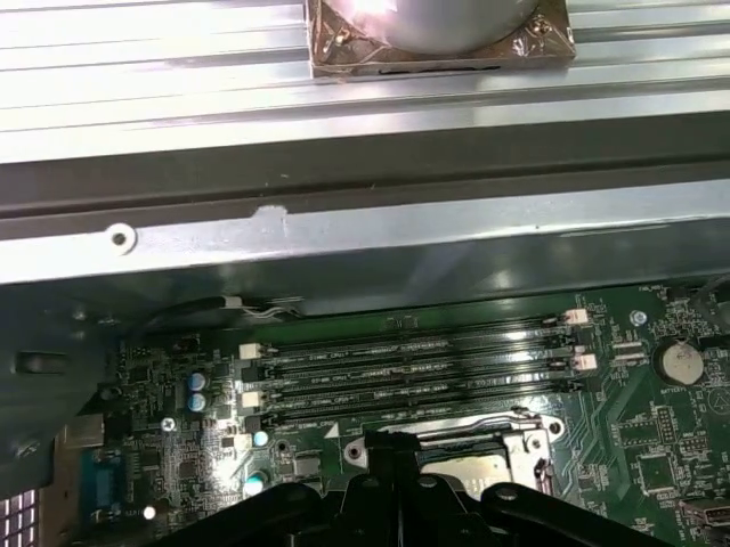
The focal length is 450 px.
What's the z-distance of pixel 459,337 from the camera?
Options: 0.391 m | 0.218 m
0.218 m
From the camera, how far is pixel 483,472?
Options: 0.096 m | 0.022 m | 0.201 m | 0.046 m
0.201 m
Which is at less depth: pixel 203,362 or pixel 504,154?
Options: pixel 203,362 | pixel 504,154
pixel 504,154
